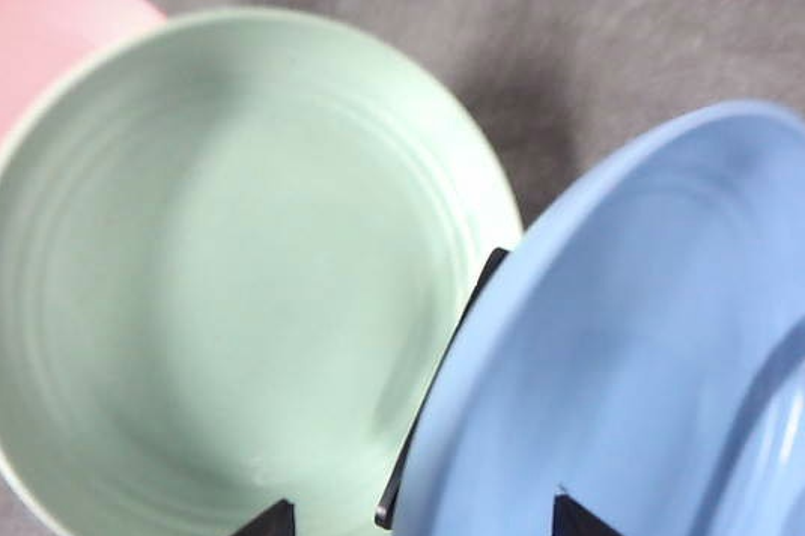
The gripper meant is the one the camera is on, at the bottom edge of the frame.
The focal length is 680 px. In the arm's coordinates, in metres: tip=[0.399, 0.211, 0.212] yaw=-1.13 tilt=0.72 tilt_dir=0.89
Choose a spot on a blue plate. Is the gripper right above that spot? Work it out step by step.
Blue plate: at (653, 363)
Going straight down, the gripper lands at: (425, 520)
Gap right in the image: about 0.040 m
Gap up in the image: about 0.047 m
Image right, in the arm's axes = (cos(yaw), sin(yaw)) = (cos(-1.13), sin(-1.13)) = (0.427, -0.904)
Image up, in the arm's axes = (-sin(yaw), cos(yaw)) = (0.904, 0.427)
Move = gap right * image right + gap up * image up = 0.040 * (0.427, -0.904) + 0.047 * (0.904, 0.427) = (0.060, -0.016) m
Target = tip + move = (0.399, 0.211) + (0.060, -0.016) = (0.459, 0.195) m
Length of the move = sqrt(0.060^2 + (-0.016)^2) = 0.062 m
Lined up (within 0.02 m)? 0.062 >= 0.02, so no
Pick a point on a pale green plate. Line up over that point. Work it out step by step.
Pale green plate: at (235, 231)
Going straight down, the gripper lands at: (425, 520)
Gap right in the image: about -0.097 m
Gap up in the image: about 0.103 m
Image right, in the arm's axes = (cos(yaw), sin(yaw)) = (cos(-1.13), sin(-1.13)) = (0.427, -0.904)
Image up, in the arm's axes = (-sin(yaw), cos(yaw)) = (0.904, 0.427)
Move = gap right * image right + gap up * image up = -0.097 * (0.427, -0.904) + 0.103 * (0.904, 0.427) = (0.052, 0.132) m
Target = tip + move = (0.399, 0.211) + (0.052, 0.132) = (0.451, 0.343) m
Length of the move = sqrt(0.052^2 + 0.132^2) = 0.142 m
Lined up to begin with (within 0.02 m)? 0.142 >= 0.02, so no
